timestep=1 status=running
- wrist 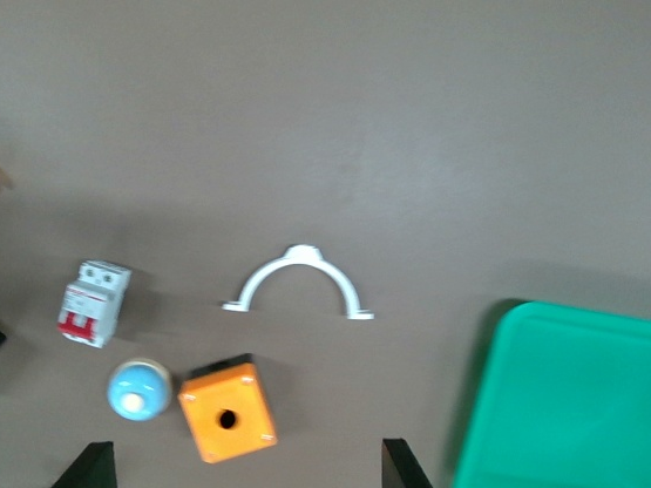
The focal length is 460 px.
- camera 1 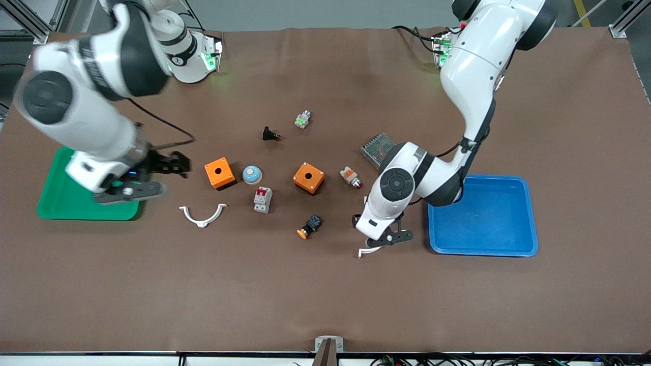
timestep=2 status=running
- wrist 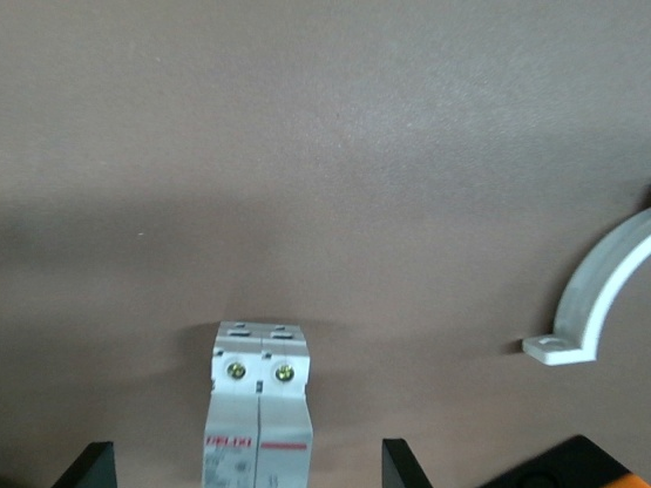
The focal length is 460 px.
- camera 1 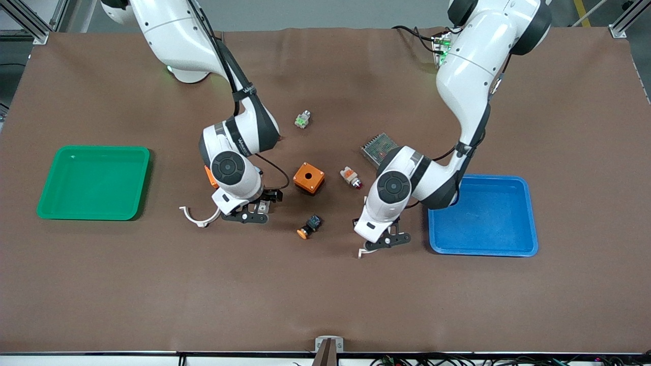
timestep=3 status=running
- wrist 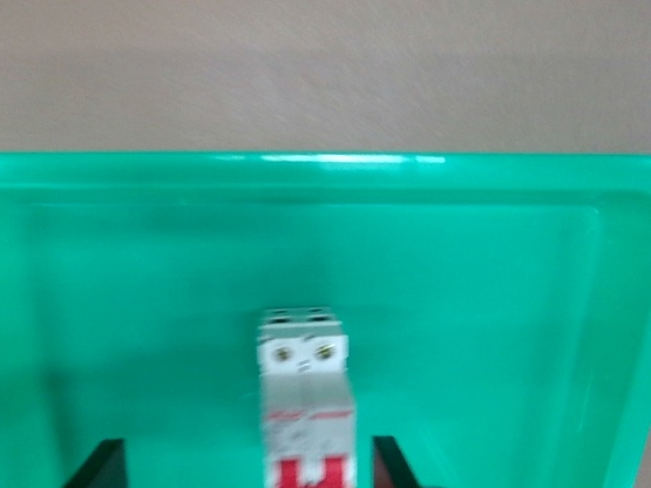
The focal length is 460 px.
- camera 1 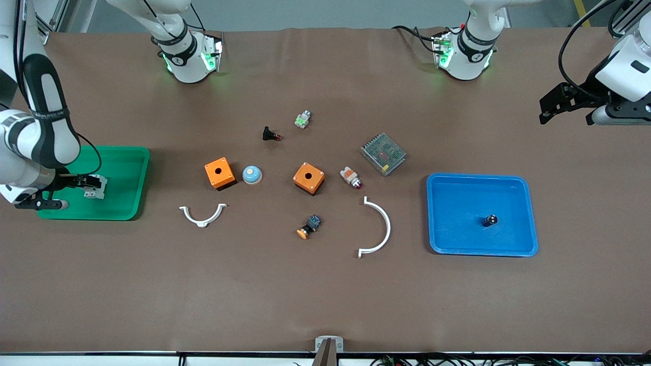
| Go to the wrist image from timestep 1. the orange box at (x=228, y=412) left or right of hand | Left |
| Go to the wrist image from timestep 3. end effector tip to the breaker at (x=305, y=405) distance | 27 mm |
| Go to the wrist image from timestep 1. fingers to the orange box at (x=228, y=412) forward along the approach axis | 278 mm |
